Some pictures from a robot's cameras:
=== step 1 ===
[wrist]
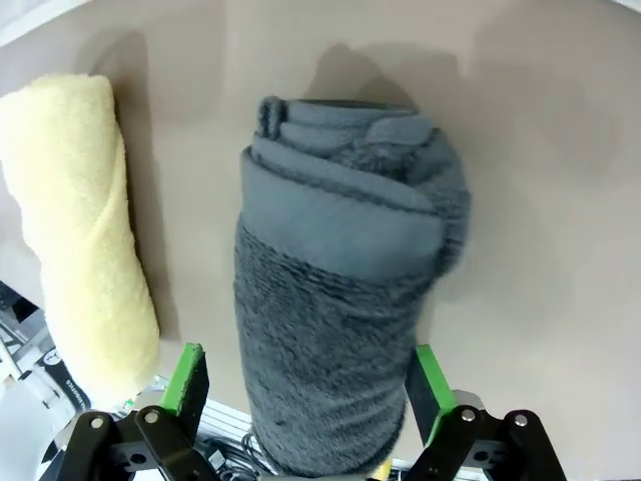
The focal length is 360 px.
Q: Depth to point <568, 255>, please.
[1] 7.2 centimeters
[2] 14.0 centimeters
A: [2]
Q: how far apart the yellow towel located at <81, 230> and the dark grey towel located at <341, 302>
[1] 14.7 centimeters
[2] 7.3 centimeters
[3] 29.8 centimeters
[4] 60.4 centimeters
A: [1]
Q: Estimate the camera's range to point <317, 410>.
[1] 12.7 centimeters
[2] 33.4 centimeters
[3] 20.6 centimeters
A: [1]
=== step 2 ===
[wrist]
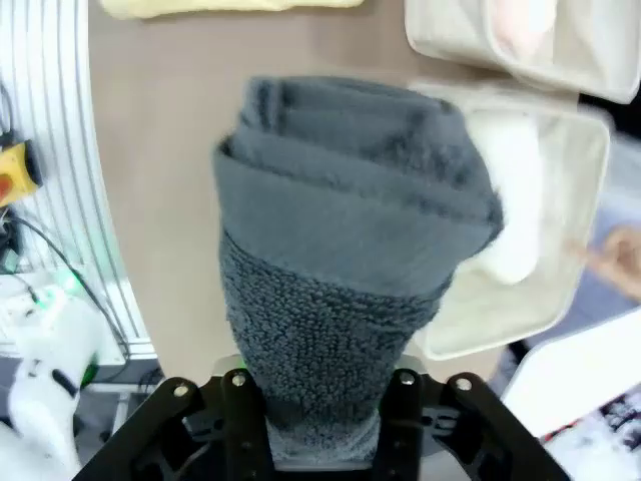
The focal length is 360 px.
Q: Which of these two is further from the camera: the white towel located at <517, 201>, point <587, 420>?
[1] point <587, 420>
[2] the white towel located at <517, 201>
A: [1]
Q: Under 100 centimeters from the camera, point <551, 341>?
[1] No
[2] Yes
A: [2]
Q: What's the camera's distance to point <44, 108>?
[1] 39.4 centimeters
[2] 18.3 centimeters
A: [1]
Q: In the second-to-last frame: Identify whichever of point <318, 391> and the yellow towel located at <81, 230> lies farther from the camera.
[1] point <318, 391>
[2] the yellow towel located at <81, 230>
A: [2]
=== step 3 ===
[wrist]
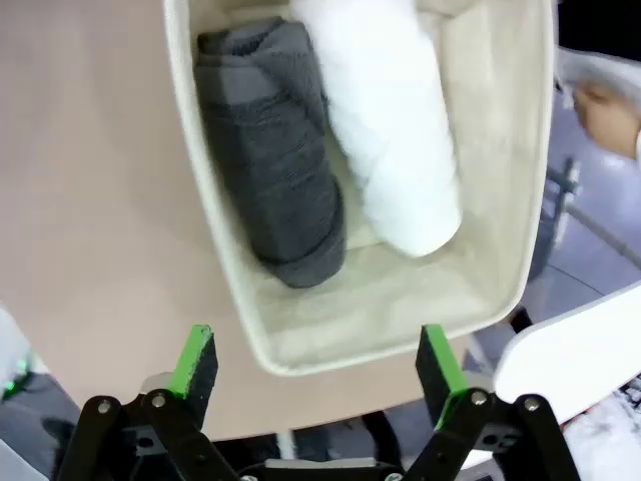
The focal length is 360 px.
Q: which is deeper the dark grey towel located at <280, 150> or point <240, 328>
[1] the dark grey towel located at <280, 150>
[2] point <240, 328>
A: [2]
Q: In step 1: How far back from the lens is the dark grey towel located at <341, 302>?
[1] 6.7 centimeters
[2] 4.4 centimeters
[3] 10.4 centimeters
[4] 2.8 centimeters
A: [3]
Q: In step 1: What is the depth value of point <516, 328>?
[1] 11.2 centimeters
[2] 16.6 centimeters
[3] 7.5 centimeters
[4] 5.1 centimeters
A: [2]
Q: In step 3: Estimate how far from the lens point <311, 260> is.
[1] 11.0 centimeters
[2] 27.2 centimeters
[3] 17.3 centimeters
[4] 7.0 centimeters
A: [2]
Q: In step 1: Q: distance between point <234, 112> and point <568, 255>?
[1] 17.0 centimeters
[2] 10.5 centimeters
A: [1]
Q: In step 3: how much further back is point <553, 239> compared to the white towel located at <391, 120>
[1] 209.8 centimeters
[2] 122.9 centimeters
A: [2]
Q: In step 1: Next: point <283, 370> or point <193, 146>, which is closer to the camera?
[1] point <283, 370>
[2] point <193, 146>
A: [1]
